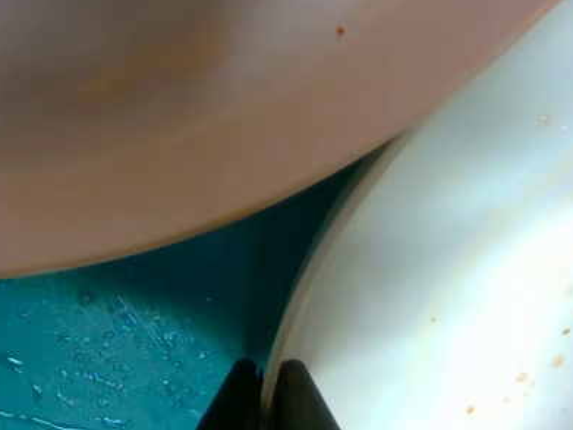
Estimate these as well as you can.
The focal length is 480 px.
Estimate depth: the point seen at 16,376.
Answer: 94mm
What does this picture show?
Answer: It shows a close-up of two pale, speckled dishes over a wet teal surface, with a dark gripper at the rim of one of them.
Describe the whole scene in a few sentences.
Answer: Two pale, rounded dishes with small brown specks fill most of the view, one at the upper left and one at the right. Between them is a wet teal surface with drops of water on it. Dark gripper fingertips are at the bottom edge, at the rim of the dish on the right.
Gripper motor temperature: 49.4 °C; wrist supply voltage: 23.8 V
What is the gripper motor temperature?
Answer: 49.4 °C
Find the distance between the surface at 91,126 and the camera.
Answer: 71mm
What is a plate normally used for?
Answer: A plate is normally used for serving and eating food.
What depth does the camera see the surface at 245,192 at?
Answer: 65mm
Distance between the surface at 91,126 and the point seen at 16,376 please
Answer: 58mm
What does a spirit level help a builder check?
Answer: It helps check whether a surface is perfectly horizontal or vertical.
